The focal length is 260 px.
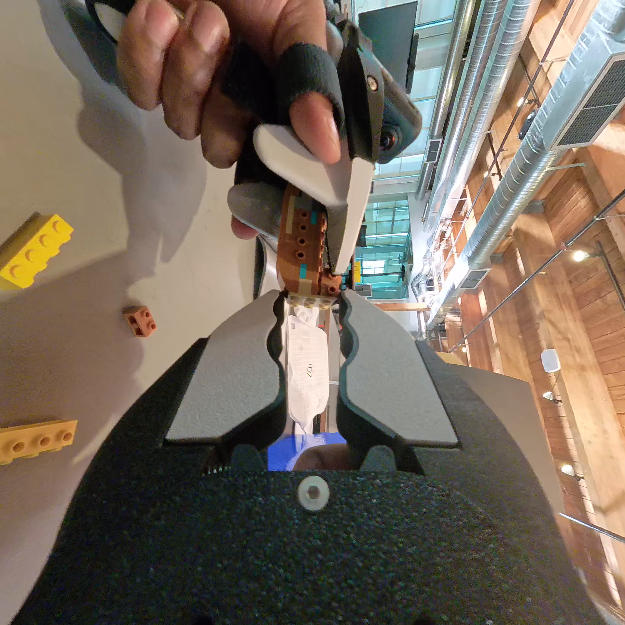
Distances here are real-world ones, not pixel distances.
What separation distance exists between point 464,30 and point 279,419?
21.683ft

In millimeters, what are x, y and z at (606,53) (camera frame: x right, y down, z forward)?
(1941, -1705, 1729)

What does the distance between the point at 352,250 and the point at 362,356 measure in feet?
0.209

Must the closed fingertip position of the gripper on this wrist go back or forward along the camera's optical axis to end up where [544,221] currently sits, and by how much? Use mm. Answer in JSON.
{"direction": "forward", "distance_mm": 3446}

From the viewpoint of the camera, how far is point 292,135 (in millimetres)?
118

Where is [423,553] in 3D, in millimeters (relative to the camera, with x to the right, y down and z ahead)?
(18, 39, 43)

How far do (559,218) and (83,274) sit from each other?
4731 mm

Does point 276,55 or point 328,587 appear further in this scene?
point 276,55

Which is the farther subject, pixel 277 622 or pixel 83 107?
pixel 83 107

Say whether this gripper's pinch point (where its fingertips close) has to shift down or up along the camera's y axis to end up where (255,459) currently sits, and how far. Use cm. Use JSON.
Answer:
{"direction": "down", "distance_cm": 4.2}

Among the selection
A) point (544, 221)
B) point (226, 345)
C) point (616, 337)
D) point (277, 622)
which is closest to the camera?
point (277, 622)

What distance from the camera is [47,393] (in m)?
0.111

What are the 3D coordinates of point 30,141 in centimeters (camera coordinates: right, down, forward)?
(-11.5, -7.0, 10.7)

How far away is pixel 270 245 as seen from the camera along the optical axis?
35.2 centimetres

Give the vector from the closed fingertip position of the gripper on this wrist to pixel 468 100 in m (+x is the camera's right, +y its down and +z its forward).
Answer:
(2.568, -3.466, 4.160)

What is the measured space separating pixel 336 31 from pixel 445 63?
22.026 feet

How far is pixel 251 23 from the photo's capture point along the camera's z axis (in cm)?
11.7

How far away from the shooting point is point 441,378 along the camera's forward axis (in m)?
0.079

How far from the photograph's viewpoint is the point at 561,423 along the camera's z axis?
3.386 m

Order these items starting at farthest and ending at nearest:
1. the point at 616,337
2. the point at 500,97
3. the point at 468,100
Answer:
the point at 468,100 → the point at 500,97 → the point at 616,337

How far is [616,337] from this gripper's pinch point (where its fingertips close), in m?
4.002

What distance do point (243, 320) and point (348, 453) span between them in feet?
0.229

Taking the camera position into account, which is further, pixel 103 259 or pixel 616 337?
pixel 616 337

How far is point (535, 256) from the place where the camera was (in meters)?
3.420

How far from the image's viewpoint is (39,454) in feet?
0.355

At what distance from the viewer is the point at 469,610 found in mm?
38
